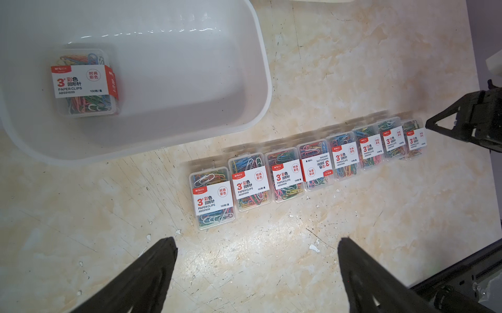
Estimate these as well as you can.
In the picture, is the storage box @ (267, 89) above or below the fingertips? above
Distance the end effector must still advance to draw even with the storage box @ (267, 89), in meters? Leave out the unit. 0.150
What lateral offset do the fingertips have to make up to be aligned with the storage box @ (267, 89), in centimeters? 1.8 right
